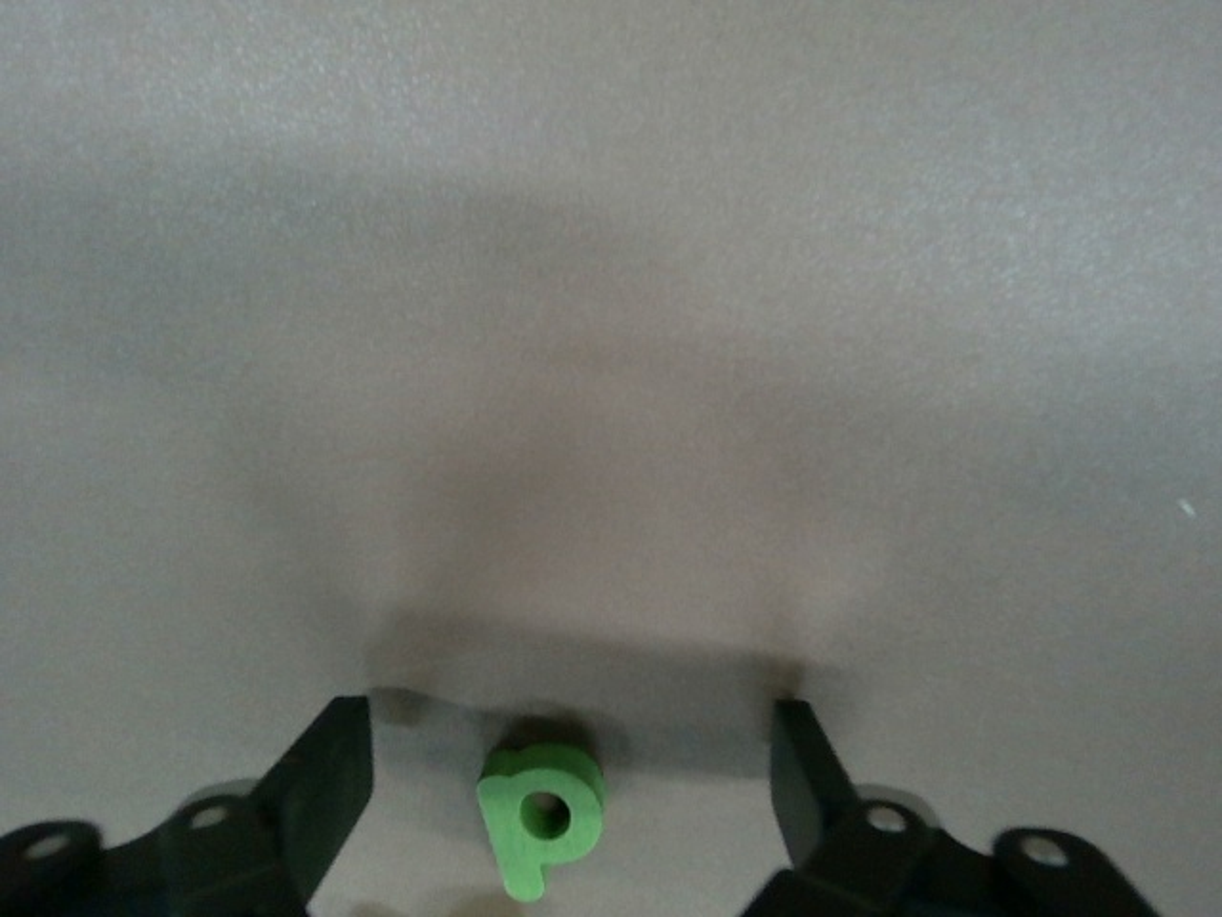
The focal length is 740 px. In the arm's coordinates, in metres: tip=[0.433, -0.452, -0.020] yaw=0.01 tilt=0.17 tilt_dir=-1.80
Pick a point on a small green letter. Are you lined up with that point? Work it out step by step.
Small green letter: pixel (541, 793)
Going straight down, the gripper lands at: (570, 746)
Gap right in the image ≈ -0.005 m
Gap up in the image ≈ -0.003 m
Image right, in the arm's axes = (cos(yaw), sin(yaw)) = (cos(0.01), sin(0.01)) = (1.000, 0.010)
Image up, in the arm's axes = (-sin(yaw), cos(yaw)) = (-0.010, 1.000)
Move = gap right · image right + gap up · image up = -0.005 · (1.000, 0.010) + (-0.003) · (-0.010, 1.000) = (-0.005, -0.003) m
New position = tip + move = (0.433, -0.452) + (-0.005, -0.003) = (0.428, -0.455) m
Length of the move = √((-0.005)² + (-0.003)²) = 0.006 m
Lined up (within 0.02 m)? 0.006 < 0.02, so yes
